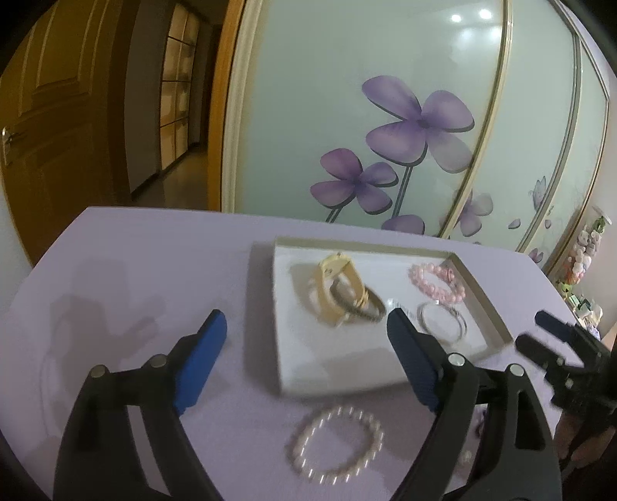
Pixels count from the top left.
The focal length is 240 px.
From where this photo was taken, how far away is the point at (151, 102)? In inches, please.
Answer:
58.6 in
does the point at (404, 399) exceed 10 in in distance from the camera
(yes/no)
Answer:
no
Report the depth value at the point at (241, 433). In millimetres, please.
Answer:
132 mm
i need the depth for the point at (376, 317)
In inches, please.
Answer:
8.6 in
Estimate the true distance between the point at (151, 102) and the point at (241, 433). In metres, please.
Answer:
2.443 m
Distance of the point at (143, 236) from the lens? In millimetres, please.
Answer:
277 mm
